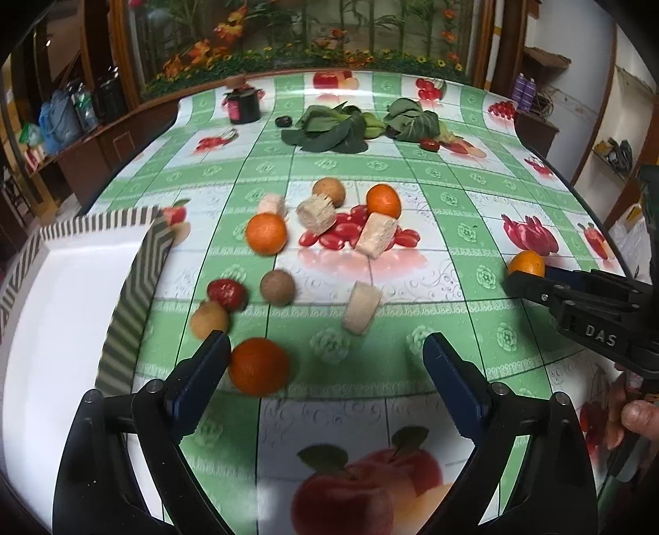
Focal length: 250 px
For my lab report, what is the width of the pale beige cut chunk at <365, 298> (cm)?
Answer: 1.5 centimetres
What would a ruler say the pale beige cut chunk at <365, 298> is, lengthwise (cm)?
Answer: 2.8 centimetres
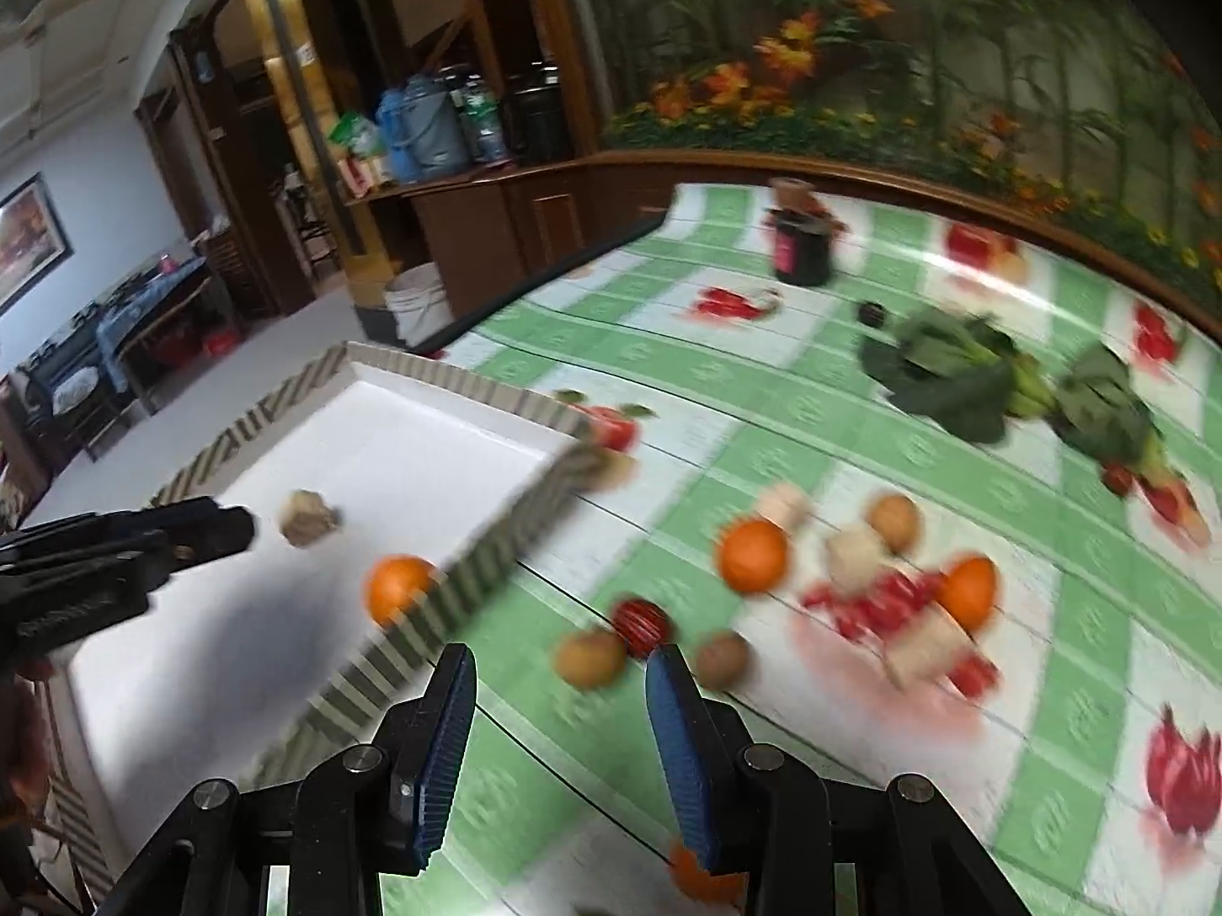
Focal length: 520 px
For my lab report, what is the width of the brown fruit at <592, 657> (cm)?
Answer: 2.5 centimetres
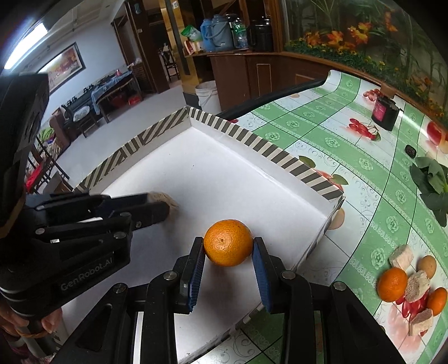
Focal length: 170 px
For my lab report, what is the width of the orange at <227, 240> (cm)?
Answer: 3.2 centimetres
